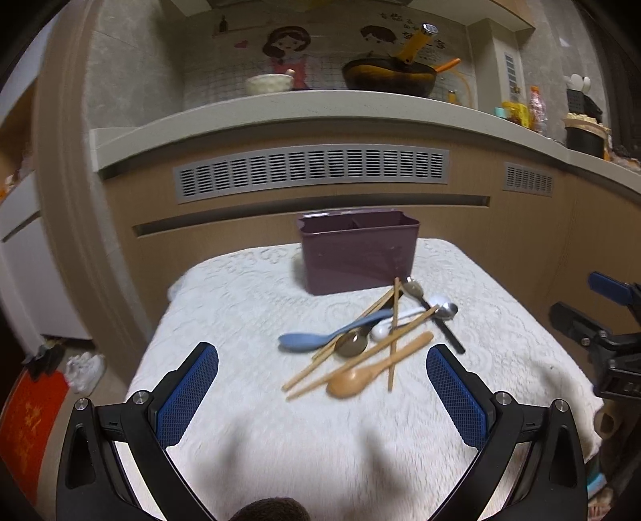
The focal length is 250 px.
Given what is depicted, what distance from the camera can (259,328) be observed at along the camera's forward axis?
0.323 metres

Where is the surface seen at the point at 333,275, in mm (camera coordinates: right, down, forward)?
(19, 8, 372)

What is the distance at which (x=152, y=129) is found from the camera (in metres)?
0.333

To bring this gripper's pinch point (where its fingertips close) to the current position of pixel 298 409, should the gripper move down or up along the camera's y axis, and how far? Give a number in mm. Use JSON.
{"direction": "down", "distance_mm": 102}

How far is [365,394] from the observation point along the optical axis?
227 mm

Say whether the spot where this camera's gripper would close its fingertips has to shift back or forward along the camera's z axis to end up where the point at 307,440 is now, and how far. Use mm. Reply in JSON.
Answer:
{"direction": "forward", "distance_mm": 53}

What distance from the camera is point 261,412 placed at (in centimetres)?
21.1

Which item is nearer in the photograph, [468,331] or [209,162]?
[468,331]

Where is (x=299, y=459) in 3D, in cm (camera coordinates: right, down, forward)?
(-1.9, 16.3, 16.7)

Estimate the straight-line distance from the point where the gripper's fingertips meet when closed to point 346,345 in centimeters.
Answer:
16.0

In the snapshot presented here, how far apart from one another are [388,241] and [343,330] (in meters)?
0.149

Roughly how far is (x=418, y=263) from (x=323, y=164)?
10.50 inches

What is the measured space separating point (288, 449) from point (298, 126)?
0.486m

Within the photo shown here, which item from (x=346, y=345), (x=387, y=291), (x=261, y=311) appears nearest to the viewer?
(x=346, y=345)

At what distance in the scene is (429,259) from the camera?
1.537 feet

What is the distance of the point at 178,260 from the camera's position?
49.9cm

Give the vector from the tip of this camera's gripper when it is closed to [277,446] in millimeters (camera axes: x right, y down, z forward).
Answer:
(-39, 123, 47)

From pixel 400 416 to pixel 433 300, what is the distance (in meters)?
0.199

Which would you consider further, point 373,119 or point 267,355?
point 373,119

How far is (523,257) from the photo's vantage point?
2.017 ft

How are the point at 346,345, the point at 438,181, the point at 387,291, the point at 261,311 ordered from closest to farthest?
the point at 346,345 → the point at 261,311 → the point at 387,291 → the point at 438,181

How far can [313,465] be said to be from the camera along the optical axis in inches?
6.36

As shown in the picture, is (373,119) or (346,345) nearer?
(346,345)

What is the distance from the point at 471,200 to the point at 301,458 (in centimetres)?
62.6

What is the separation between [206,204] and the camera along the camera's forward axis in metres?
0.450

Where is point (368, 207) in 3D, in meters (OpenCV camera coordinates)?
(0.099, -0.133, 0.503)

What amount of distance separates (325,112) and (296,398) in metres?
0.439
